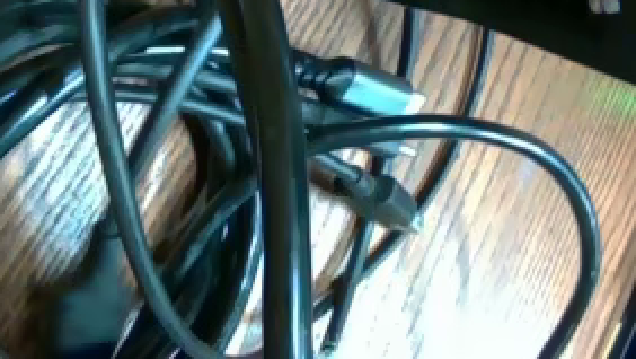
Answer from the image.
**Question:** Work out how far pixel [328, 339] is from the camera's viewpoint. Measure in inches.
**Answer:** approximately 7.7 in

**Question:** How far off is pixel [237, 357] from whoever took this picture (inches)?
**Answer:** approximately 6.2 in

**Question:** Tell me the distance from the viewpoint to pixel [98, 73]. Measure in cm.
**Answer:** approximately 11.5 cm

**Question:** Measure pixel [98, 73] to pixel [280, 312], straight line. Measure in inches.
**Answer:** approximately 2.2 in

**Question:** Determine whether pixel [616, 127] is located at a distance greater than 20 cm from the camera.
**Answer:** yes

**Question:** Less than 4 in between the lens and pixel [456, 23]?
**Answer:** no

